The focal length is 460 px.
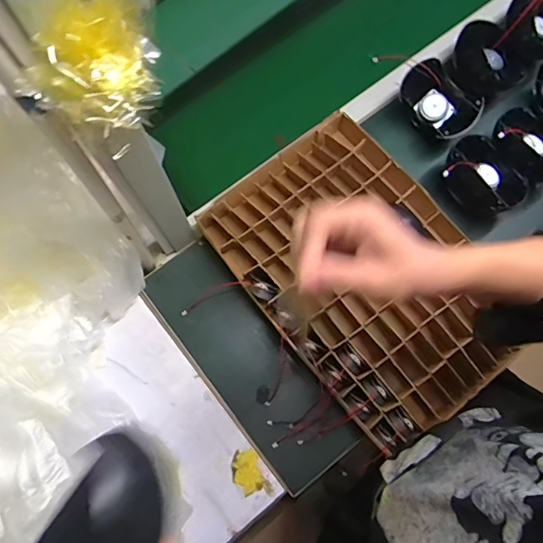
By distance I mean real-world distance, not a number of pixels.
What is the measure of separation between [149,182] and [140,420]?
1.119 ft

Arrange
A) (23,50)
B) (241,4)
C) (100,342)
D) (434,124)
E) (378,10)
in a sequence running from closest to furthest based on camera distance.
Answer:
(23,50)
(100,342)
(434,124)
(241,4)
(378,10)

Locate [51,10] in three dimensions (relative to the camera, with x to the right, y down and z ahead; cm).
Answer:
(-13.6, -16.1, 28.6)

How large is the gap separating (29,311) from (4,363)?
76 mm

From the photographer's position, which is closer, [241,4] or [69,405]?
[69,405]

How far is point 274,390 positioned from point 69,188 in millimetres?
398

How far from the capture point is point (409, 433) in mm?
635

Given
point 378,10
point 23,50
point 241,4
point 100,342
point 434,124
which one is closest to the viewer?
point 23,50

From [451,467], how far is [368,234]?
0.229 m

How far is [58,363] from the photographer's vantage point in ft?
2.004

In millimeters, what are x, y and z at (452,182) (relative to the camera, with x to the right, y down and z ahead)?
(286, -141, 728)

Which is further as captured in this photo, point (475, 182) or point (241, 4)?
point (241, 4)

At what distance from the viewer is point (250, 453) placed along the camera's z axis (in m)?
0.658

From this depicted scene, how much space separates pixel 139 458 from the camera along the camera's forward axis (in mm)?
355

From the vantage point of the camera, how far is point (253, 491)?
0.643 m

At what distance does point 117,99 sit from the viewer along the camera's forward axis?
1.036 feet

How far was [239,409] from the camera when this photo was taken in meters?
0.689

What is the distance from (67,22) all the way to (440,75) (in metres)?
0.633

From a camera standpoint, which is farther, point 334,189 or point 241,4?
point 241,4

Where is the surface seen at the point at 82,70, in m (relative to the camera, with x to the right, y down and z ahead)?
(-0.118, -0.125, 0.288)

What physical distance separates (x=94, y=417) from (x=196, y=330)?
0.187m

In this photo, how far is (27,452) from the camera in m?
0.516

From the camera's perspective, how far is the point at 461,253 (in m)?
0.349
